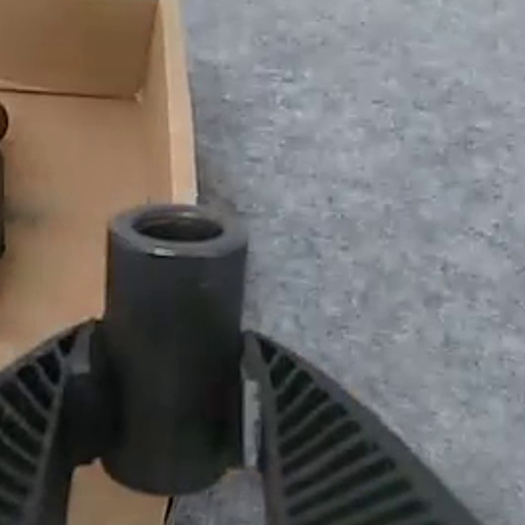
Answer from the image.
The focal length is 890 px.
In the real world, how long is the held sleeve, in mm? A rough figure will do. 39
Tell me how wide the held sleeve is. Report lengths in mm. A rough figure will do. 18
